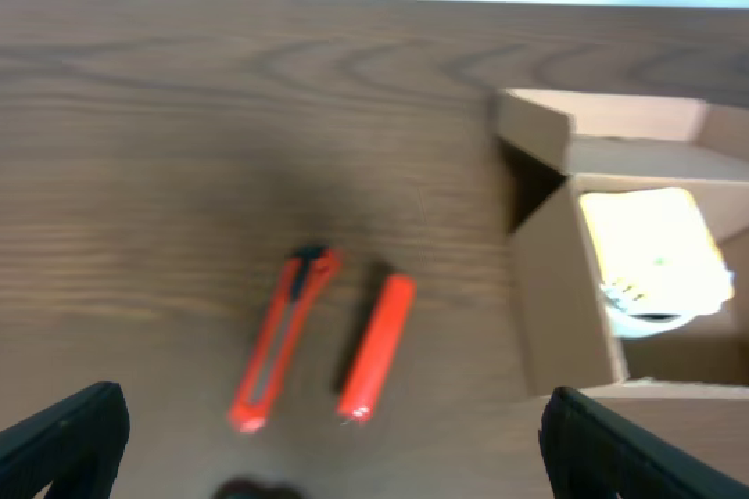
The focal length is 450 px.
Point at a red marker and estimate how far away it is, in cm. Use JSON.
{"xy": [361, 394], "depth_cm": 30.0}
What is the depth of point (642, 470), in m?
0.07
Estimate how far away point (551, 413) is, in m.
0.09
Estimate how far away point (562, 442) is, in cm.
8.6
